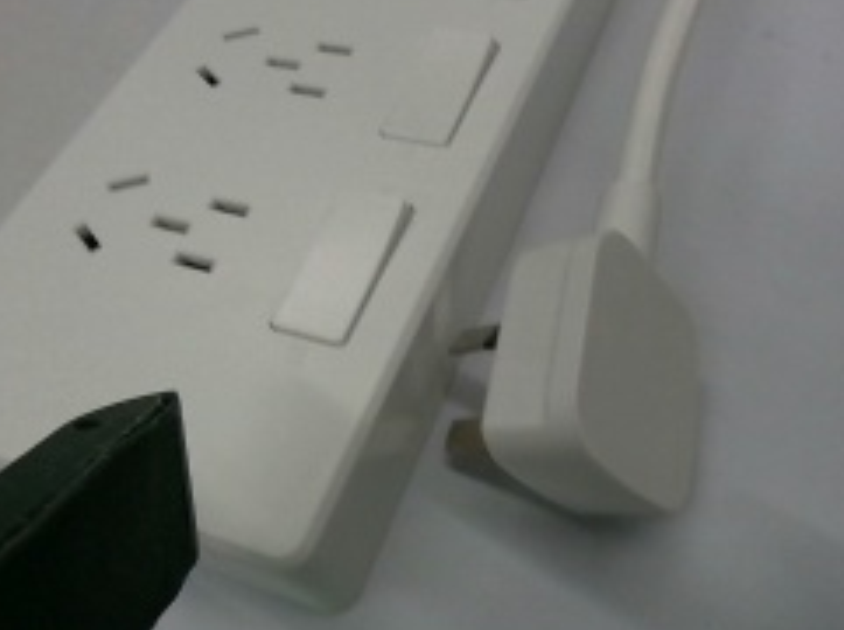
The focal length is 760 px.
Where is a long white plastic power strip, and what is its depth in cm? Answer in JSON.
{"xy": [246, 257], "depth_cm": 13.0}
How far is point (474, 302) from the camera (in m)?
0.143
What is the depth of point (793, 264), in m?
0.147
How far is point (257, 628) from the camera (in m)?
0.123
